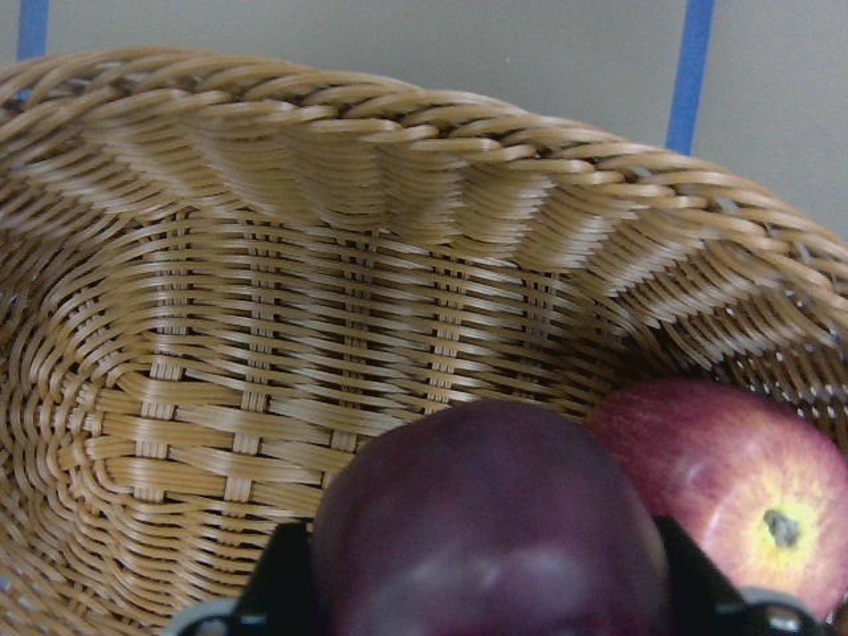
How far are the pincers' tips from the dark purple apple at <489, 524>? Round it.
5 centimeters
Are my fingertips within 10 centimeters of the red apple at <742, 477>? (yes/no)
yes
